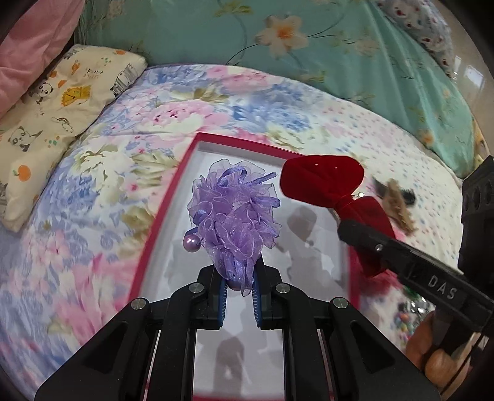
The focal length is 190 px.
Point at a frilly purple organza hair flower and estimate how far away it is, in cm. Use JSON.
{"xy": [230, 206], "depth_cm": 10.6}
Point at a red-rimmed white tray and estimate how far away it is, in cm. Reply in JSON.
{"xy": [239, 359], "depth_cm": 13.1}
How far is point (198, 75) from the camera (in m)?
0.32
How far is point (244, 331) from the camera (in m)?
0.15
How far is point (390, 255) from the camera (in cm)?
9.2
